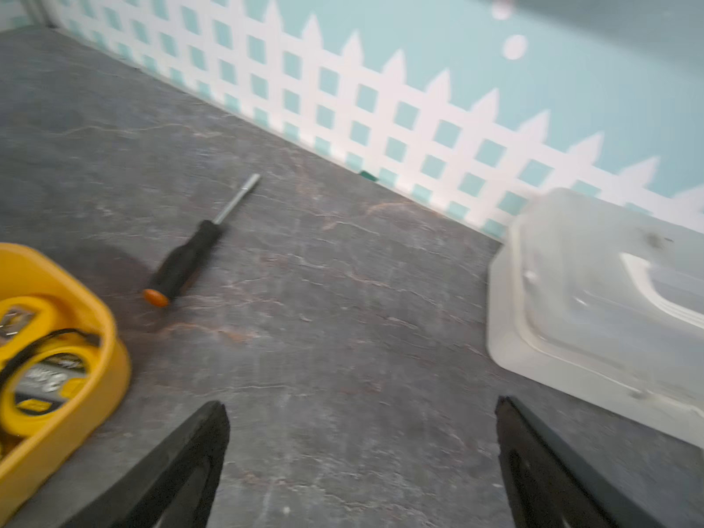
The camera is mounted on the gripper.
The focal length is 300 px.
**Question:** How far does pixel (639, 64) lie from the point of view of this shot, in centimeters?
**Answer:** Approximately 27 centimeters

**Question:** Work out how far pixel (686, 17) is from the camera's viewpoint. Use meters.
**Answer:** Approximately 0.24 meters

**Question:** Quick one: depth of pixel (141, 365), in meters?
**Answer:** Approximately 0.26 meters

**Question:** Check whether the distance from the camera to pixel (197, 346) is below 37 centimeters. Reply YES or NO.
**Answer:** YES

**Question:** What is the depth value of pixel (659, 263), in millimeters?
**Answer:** Approximately 248 millimeters

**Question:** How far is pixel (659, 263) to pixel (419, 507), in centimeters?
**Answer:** Approximately 28 centimeters

